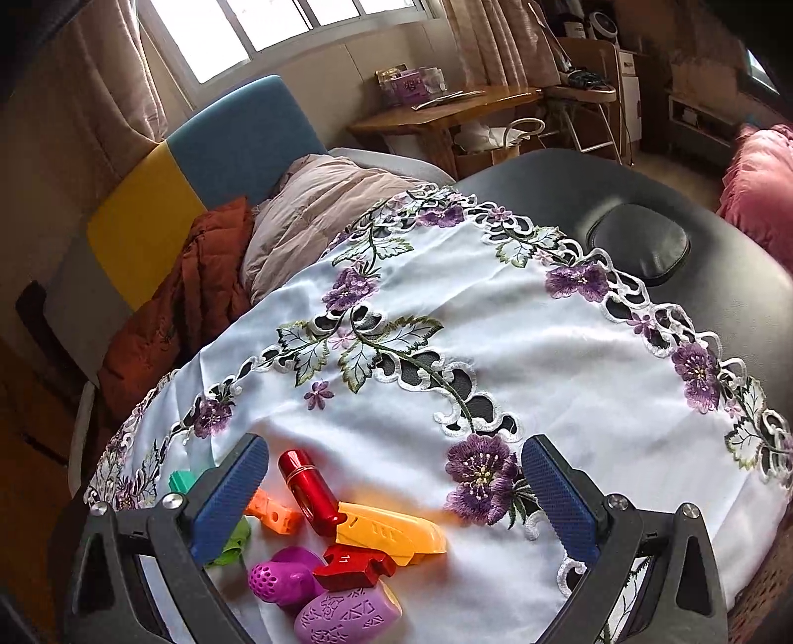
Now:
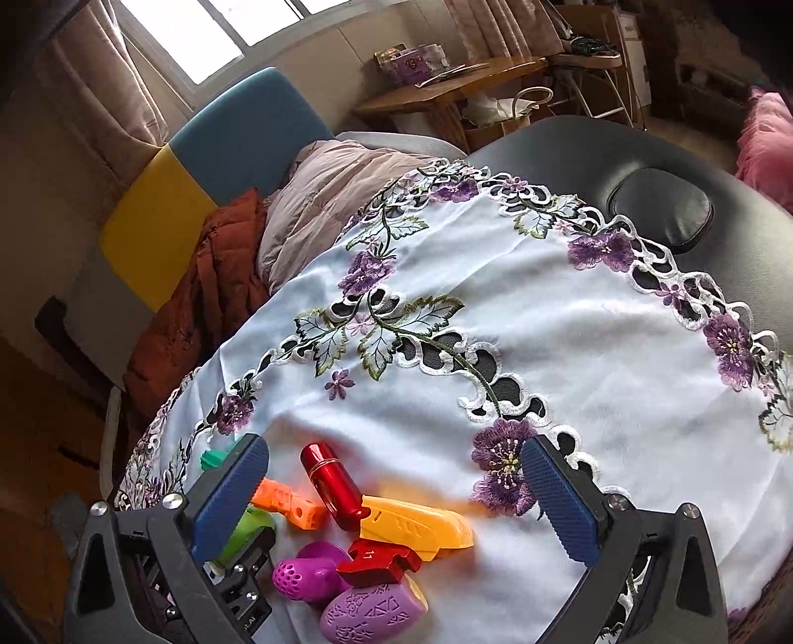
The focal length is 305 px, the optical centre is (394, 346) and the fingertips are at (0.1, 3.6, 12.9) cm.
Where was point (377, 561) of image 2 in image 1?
[353, 565]
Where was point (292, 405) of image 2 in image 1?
[271, 413]
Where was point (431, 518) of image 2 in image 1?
[407, 525]
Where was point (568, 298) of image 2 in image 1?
[543, 324]
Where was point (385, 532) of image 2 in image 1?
[361, 538]
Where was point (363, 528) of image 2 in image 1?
[339, 533]
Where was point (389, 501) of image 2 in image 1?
[365, 508]
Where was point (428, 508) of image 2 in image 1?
[403, 515]
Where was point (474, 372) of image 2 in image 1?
[450, 389]
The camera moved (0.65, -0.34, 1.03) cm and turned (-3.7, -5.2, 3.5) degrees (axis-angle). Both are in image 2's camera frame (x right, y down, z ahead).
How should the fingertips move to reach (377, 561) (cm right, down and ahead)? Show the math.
Match in image 1: (353, 565)
Lens distortion: too large to triangulate
Estimated depth ≈ 13.9 cm
Right of the camera ≈ -0.9 cm
Down from the camera ≈ 12.0 cm
From the fingertips = (right, down, depth) − fingertips = (-0.9, 12.0, 13.9) − (0.1, 3.6, 12.9) = (-1.0, 8.4, 1.0) cm
Would closing now pinch that exact spot? no
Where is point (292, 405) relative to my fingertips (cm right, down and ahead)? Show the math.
Match in image 1: (271, 413)
Lens distortion: too large to triangulate
Estimated depth ≈ 25.3 cm
Right of the camera ≈ -9.0 cm
Down from the camera ≈ 5.2 cm
From the fingertips = (right, down, depth) − fingertips = (-9.0, 5.2, 25.3) − (0.1, 3.6, 12.9) = (-9.1, 1.6, 12.4) cm
Would closing now pinch that exact spot? no
